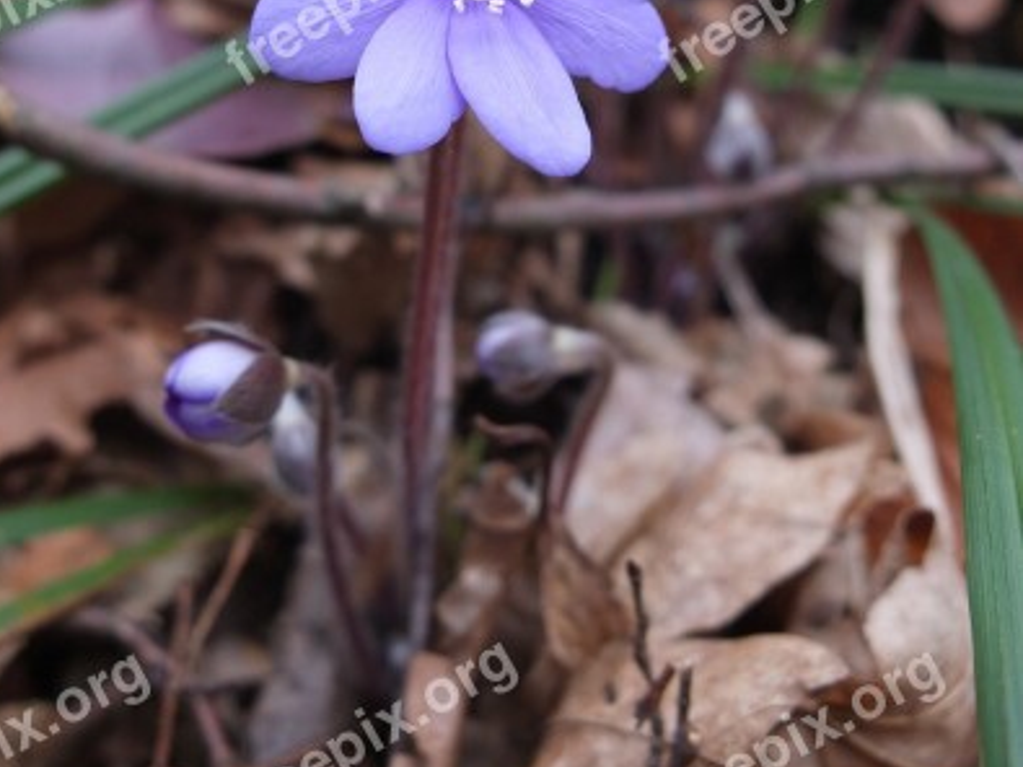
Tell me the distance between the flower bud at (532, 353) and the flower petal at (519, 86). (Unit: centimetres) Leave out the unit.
3
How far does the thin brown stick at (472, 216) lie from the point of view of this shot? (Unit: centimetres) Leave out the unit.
18
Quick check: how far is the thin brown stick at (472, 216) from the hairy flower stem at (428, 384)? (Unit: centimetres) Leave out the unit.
3
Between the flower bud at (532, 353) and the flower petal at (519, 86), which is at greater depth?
flower bud
